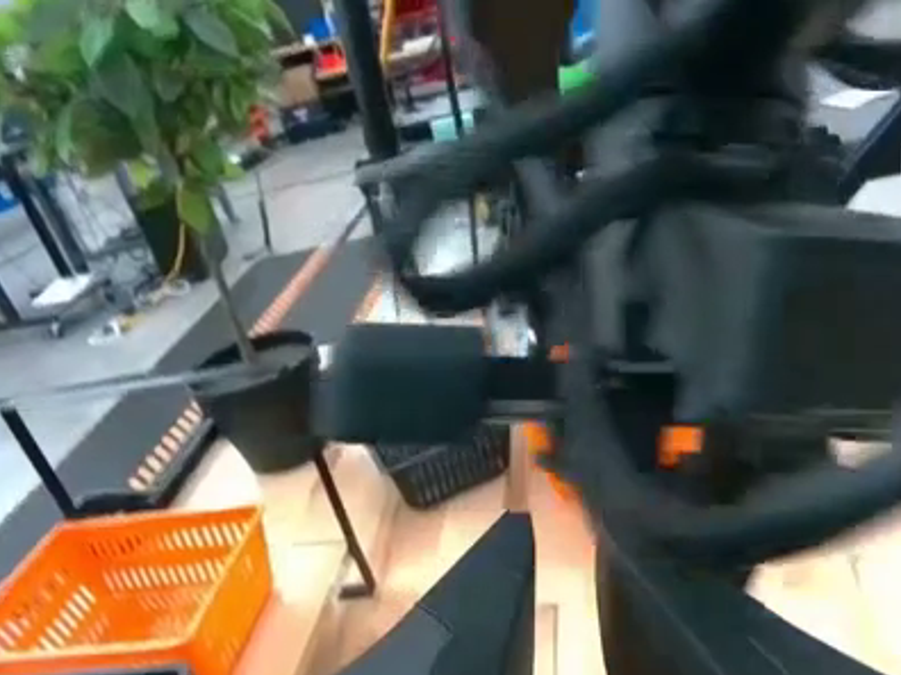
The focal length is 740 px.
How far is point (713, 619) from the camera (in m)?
0.07
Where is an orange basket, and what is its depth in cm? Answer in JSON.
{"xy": [135, 592], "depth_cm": 48.2}
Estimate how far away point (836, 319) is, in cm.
12.3
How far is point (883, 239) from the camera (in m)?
0.12
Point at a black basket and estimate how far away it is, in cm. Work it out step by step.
Position in the image: (433, 473)
Edges: (393, 478), (509, 456)
Apparent size = sqrt((509 - 393)^2 + (478 - 456)^2) = 118 px
Actual size ≈ 9.2 cm
Depth = focal length * actual size / apparent size = 740 * 9.2 / 118 = 57.7 cm
